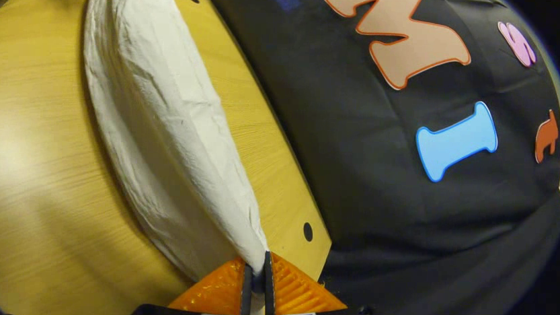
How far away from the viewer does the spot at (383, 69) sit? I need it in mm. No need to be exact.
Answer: 449
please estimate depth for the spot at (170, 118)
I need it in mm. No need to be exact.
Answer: 101
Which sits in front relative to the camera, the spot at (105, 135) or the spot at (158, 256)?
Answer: spot at (105, 135)
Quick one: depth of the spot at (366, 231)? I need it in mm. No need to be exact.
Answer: 610
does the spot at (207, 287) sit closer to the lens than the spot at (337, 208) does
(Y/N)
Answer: Y
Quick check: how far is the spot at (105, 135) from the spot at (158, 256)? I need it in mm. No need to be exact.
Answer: 127
